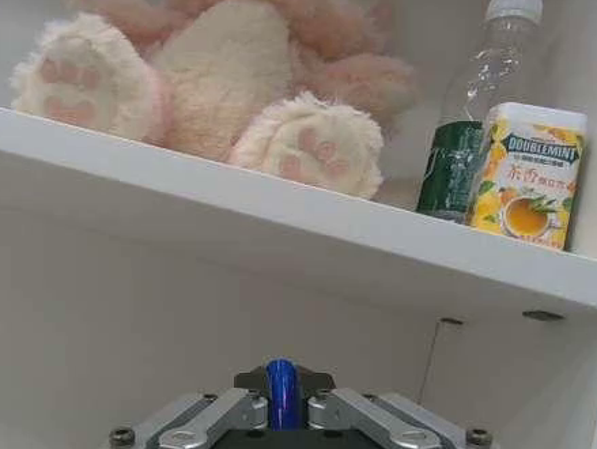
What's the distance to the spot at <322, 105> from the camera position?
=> 26.0 centimetres.
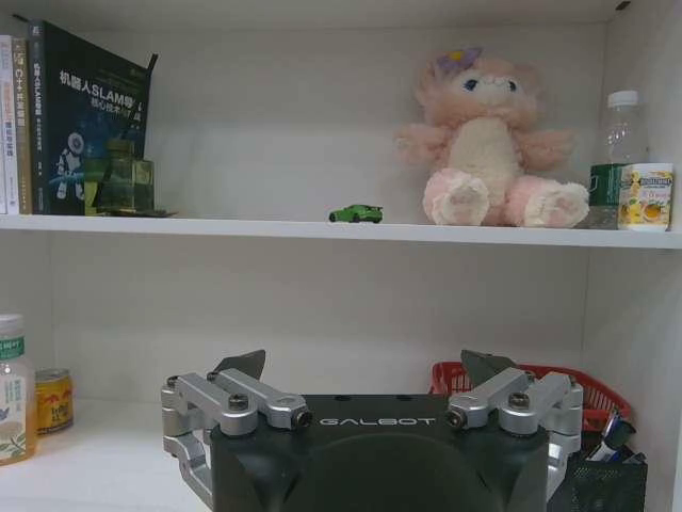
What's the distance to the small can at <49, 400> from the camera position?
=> 64.8 centimetres.
